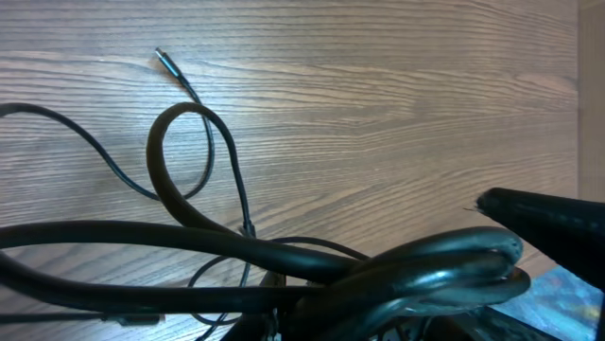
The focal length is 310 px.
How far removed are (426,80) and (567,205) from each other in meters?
0.400

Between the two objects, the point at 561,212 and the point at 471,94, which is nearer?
the point at 561,212

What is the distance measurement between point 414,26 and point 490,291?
462mm

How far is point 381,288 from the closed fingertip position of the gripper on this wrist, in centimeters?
3.0

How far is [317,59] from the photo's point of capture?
383 millimetres

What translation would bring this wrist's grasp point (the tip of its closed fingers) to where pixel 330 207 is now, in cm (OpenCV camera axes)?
(3.6, 1.5, 30.7)

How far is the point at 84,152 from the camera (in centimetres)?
27.6

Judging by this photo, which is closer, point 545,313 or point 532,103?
point 532,103

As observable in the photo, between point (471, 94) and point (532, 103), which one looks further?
point (532, 103)

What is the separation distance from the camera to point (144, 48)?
29.4cm

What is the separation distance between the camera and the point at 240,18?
33.6cm

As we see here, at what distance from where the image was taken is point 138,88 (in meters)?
0.294

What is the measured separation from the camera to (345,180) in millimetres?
412

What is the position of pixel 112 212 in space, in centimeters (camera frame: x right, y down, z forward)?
(-18.1, 3.9, 28.9)

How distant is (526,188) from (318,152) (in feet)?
1.631

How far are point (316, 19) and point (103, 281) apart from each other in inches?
14.51

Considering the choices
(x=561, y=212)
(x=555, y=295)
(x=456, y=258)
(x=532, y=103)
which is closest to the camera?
(x=456, y=258)

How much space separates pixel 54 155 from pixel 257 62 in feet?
0.705

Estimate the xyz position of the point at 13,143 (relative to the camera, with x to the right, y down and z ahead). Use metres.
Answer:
(-0.241, -0.023, 0.254)

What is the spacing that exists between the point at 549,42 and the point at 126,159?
2.657 feet

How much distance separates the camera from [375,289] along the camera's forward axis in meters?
0.073

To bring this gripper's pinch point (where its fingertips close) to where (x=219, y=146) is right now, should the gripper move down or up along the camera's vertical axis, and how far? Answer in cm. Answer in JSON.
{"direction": "up", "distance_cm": 6.0}

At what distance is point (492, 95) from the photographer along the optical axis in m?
0.556

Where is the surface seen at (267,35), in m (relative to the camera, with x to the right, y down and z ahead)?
(-0.042, -0.155, 0.351)

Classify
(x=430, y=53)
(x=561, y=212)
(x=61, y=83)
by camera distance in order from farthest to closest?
(x=430, y=53)
(x=61, y=83)
(x=561, y=212)

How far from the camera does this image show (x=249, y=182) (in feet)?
1.147

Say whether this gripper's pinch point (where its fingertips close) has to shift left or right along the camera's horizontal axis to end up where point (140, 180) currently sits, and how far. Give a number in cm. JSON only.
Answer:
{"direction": "left", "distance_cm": 15.8}
